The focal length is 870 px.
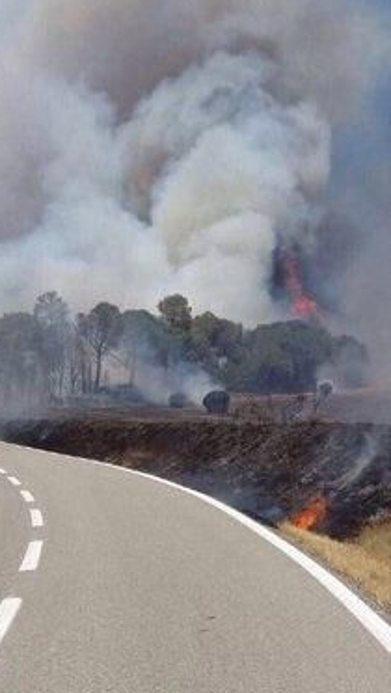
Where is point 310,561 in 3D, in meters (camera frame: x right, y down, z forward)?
(1.19, 2.22, 8.87)

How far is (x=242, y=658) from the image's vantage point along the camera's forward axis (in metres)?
5.21

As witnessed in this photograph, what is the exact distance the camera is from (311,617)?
20.9 ft

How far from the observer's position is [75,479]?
678 inches

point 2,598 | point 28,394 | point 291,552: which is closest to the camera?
point 2,598

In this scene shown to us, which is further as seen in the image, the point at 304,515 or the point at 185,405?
the point at 185,405

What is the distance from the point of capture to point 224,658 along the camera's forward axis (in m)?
5.20

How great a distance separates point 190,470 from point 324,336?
6735 millimetres

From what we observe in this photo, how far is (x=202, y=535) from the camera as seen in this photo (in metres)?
10.2

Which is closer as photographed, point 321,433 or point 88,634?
point 88,634

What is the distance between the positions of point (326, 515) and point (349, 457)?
2.52 metres

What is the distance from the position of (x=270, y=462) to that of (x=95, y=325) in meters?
6.38

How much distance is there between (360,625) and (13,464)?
15964mm

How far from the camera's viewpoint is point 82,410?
3102 centimetres

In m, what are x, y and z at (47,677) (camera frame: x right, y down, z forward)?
(-0.84, 1.89, 4.76)

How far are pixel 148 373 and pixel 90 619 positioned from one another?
20.6m

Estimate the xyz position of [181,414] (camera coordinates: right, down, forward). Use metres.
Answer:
(-0.49, 2.38, 30.12)

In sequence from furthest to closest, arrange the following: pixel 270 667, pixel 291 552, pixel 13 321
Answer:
pixel 13 321 > pixel 291 552 > pixel 270 667

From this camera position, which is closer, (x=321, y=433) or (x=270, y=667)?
(x=270, y=667)

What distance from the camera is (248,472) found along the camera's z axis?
25189mm

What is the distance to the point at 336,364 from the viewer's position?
2043 centimetres

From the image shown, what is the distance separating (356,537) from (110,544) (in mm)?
12067

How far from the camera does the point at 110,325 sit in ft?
81.2
